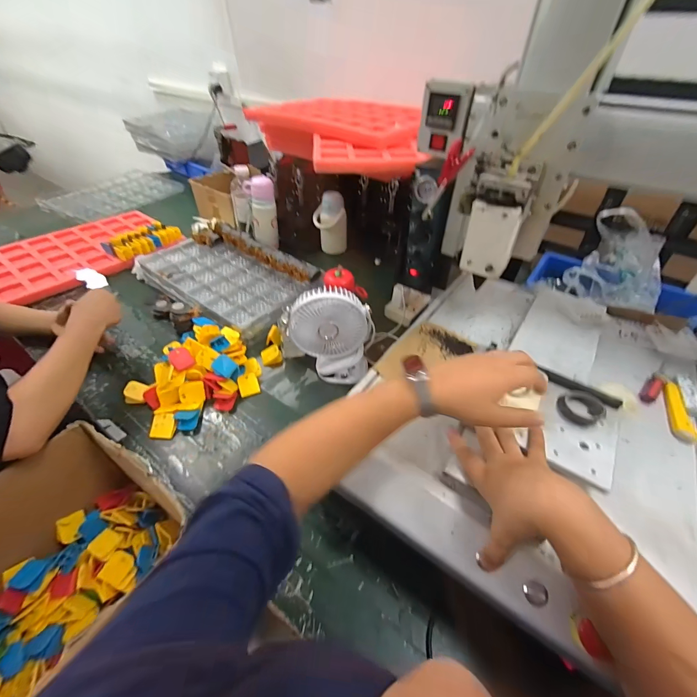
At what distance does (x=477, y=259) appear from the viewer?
0.448 m

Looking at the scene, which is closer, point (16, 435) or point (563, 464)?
point (563, 464)

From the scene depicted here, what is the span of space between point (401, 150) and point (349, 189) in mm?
374

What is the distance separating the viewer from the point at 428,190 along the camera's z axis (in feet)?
1.950

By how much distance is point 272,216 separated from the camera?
1.059 metres

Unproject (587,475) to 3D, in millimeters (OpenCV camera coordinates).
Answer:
(267, 141, 371)

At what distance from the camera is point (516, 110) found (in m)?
0.400

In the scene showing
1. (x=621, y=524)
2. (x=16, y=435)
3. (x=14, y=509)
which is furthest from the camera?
(x=14, y=509)

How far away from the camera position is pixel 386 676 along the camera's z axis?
1.289 ft

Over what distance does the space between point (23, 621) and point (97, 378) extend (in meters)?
0.404

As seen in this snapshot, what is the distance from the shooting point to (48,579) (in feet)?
1.850

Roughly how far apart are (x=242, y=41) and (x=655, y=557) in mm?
1941

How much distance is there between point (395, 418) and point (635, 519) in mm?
307

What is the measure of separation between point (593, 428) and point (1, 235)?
1679 millimetres

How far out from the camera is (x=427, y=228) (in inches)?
25.06

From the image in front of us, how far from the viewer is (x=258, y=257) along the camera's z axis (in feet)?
3.178

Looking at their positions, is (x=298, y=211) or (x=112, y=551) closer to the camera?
(x=112, y=551)

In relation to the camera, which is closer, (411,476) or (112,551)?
(411,476)

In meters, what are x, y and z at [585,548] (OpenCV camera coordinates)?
(0.194, 0.163, 0.274)

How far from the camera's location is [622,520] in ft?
1.234

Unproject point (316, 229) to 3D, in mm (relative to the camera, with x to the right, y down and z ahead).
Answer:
(-103, -393, 1088)

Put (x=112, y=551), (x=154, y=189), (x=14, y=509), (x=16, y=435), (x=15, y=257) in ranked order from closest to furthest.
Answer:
(x=16, y=435) → (x=14, y=509) → (x=112, y=551) → (x=15, y=257) → (x=154, y=189)

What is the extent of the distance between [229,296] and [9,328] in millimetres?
491
